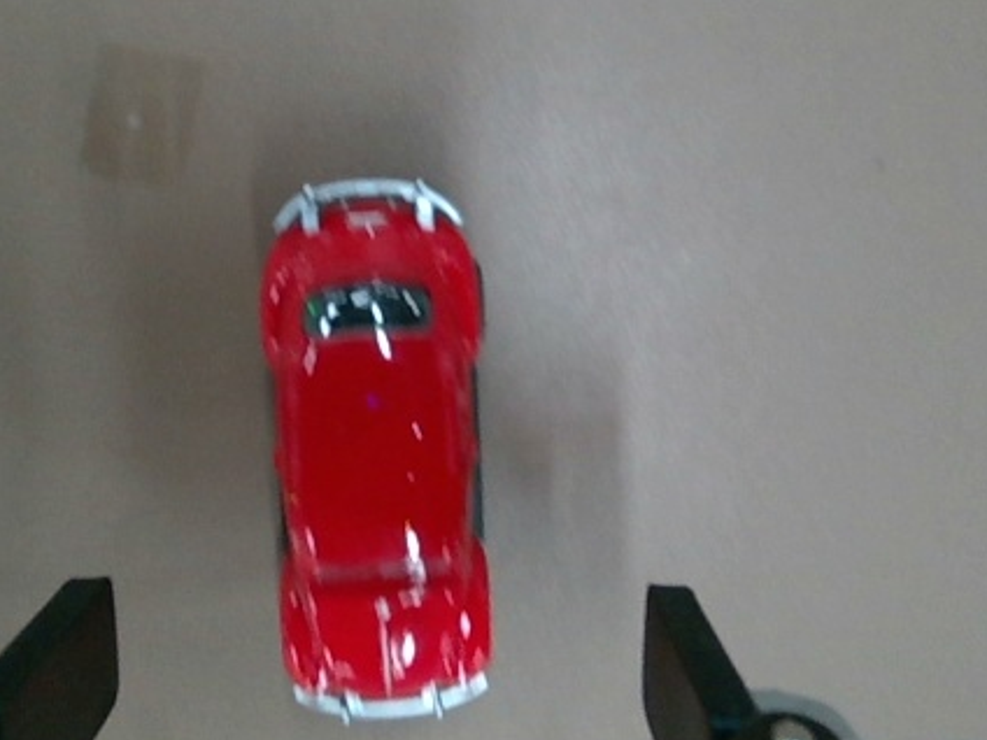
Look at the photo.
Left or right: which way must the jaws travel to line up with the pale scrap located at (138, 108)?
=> Going by the photo, left.
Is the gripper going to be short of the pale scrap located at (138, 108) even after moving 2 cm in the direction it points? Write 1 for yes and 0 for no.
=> 1
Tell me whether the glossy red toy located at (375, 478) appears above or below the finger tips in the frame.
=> The glossy red toy located at (375, 478) appears above the finger tips in the frame.
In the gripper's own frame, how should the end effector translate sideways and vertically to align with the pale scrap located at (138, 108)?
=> Aligning the claw with the pale scrap located at (138, 108) in the gripper frame takes 5.6 cm to the left and 9.3 cm up.
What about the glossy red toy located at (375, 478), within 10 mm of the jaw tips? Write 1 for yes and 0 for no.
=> 0
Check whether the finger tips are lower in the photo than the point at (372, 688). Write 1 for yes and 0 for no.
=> 0.
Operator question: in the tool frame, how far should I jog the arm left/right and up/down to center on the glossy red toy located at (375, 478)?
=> Move 0.3 cm to the left and 2.0 cm up.
